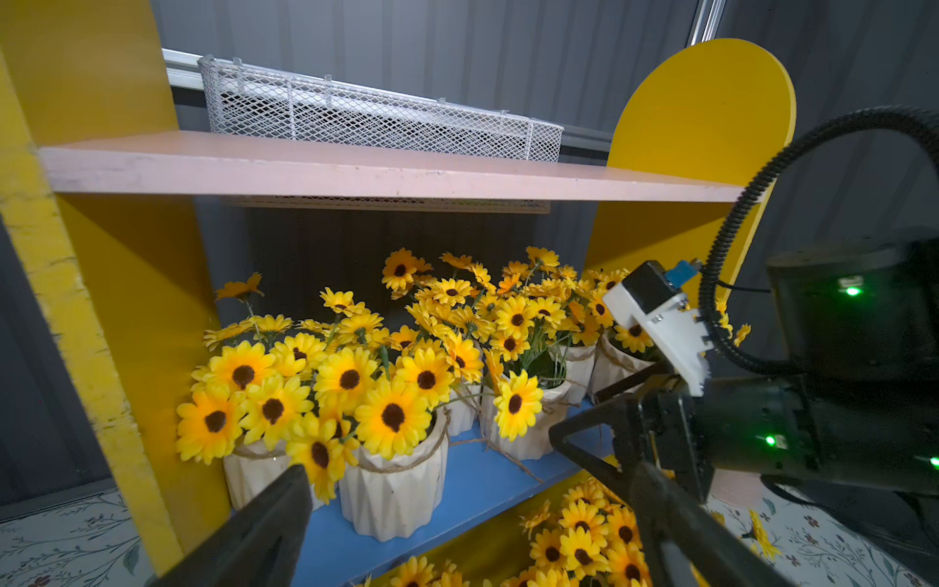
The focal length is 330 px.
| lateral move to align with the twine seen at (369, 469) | left: 7 centimetres |
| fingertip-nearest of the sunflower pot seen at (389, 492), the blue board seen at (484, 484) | the sunflower pot |
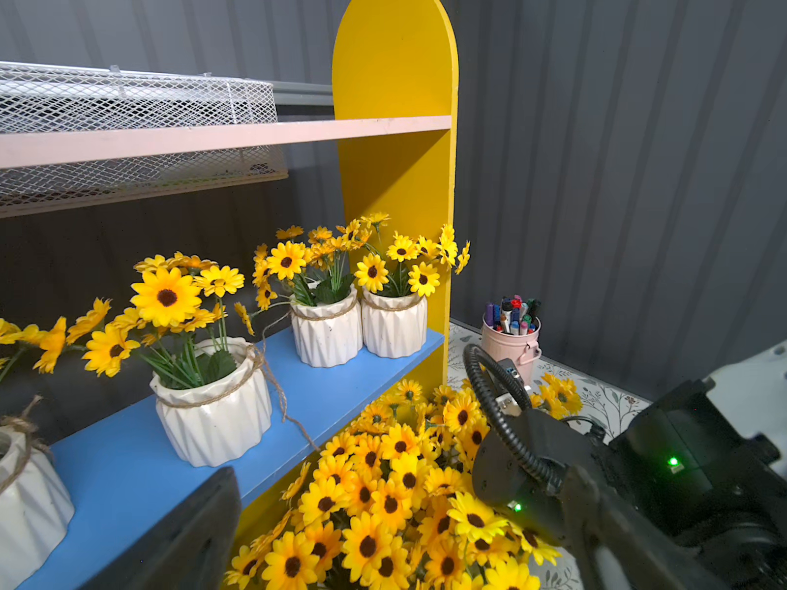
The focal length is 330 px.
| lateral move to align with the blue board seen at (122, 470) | left: 25 centimetres |
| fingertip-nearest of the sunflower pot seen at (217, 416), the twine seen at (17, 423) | the sunflower pot |
